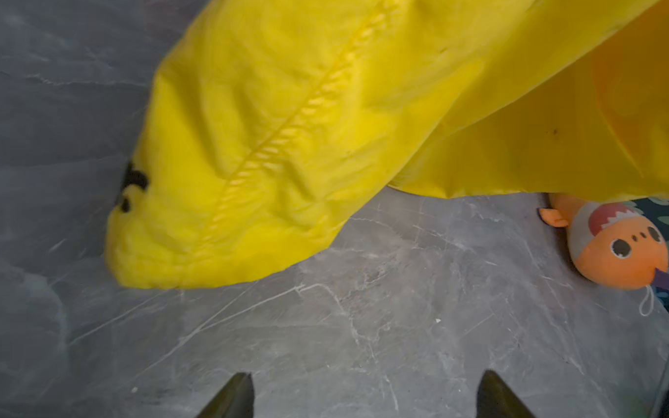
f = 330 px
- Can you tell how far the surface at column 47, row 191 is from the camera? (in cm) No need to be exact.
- 26 cm
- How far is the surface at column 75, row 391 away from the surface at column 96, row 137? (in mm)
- 182 mm
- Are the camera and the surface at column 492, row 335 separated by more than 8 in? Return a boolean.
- true
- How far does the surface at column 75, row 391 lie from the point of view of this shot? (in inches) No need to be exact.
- 8 in
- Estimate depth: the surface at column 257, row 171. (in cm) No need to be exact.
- 11 cm
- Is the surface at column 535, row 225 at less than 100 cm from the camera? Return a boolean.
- true
